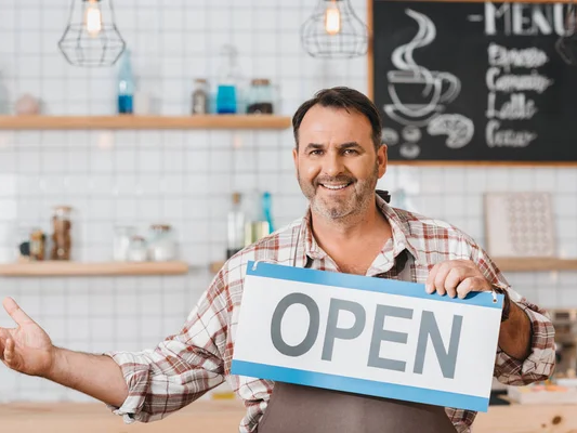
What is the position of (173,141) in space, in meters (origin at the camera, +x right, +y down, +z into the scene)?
(-0.50, -0.33, 3.89)

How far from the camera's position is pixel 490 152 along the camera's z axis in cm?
398

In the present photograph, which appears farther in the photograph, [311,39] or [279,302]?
[311,39]

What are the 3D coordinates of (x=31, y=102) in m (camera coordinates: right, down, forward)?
(-1.07, -0.47, 3.74)

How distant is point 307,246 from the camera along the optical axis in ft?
6.57

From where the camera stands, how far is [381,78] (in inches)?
155

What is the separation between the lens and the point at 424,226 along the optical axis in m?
2.03

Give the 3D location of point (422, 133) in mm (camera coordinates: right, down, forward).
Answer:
(587, -362, 3953)

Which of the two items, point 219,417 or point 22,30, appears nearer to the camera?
point 219,417

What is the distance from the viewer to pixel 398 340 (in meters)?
1.82

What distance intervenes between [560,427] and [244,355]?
1.89 meters

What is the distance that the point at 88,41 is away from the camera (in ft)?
12.5

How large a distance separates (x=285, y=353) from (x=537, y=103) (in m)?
2.56

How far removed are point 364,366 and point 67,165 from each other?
237 cm

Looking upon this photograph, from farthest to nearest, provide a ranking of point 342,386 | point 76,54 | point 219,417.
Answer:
point 76,54 > point 219,417 > point 342,386

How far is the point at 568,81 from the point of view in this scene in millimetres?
4025

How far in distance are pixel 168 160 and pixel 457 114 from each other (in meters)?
1.28

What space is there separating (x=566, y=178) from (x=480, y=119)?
1.55 feet

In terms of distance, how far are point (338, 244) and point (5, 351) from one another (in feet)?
2.45

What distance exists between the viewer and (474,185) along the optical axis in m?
4.00

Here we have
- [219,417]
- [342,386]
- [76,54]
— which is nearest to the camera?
[342,386]

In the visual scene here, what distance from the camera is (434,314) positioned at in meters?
1.81

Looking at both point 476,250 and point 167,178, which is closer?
point 476,250
